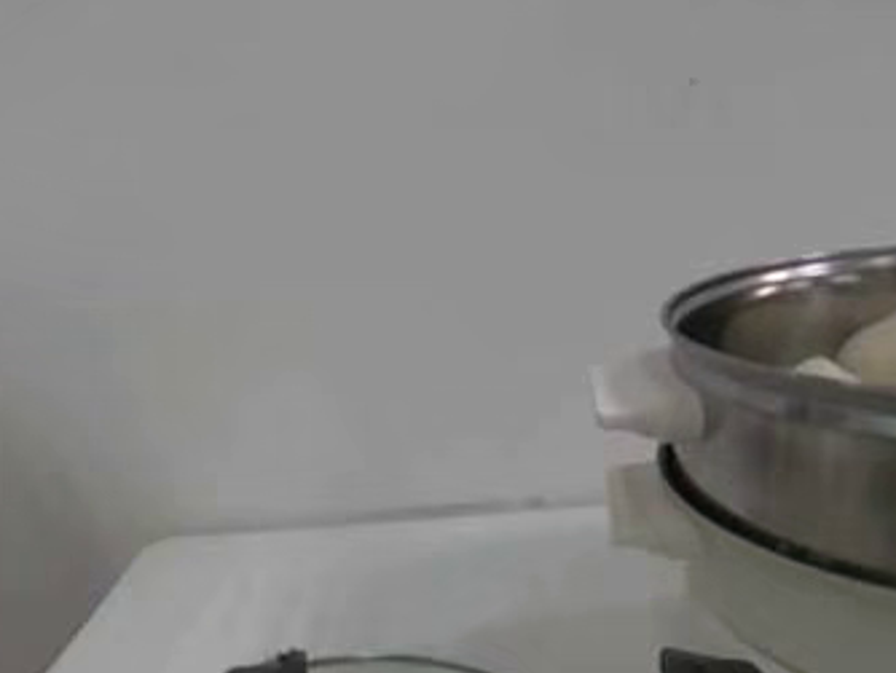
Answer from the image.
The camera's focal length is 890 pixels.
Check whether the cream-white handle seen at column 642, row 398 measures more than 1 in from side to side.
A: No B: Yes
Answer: B
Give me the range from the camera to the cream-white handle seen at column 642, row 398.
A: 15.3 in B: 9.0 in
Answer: A
